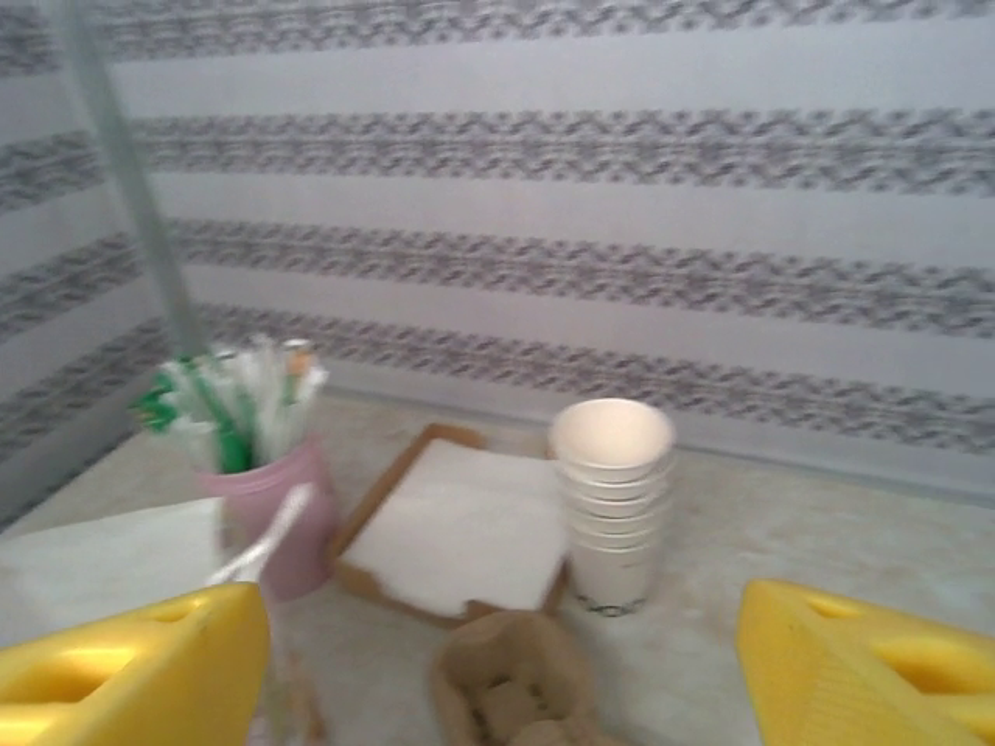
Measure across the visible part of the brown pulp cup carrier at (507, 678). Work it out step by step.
Actual size ~ 11.2 cm
Edge pixels: (431, 678), (591, 678)
Apparent size = 591 - 431 = 160 px
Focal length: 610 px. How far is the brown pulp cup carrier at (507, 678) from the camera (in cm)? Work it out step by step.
Distance from the camera = focal length * actual size / apparent size = 610 * 11.2 / 160 = 42.7 cm
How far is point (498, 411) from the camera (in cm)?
83.5
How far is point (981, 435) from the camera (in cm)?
61.9
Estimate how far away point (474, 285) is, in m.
0.749
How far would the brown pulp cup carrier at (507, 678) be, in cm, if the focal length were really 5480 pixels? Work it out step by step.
Distance from the camera = focal length * actual size / apparent size = 5480 * 11.2 / 160 = 383.6 cm
